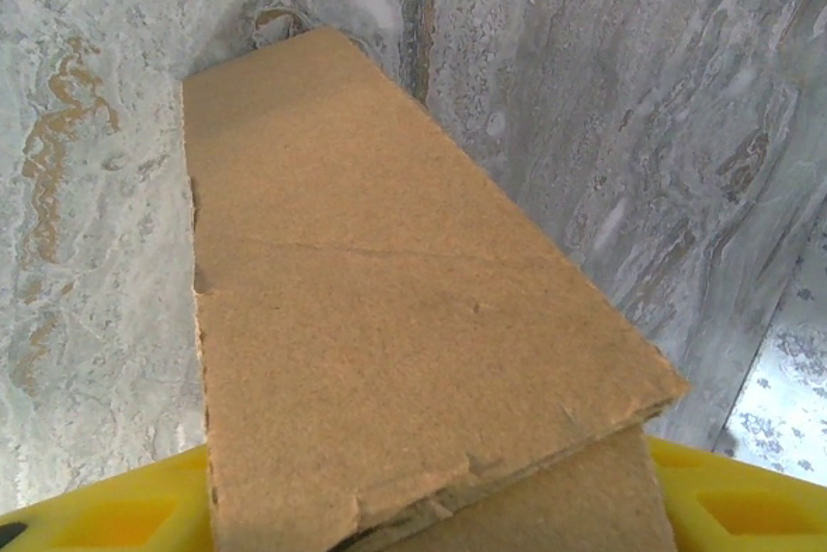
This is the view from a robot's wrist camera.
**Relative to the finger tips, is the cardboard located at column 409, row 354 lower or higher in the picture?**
higher

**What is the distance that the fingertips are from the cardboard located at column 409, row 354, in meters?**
0.029

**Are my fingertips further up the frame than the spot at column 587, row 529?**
yes

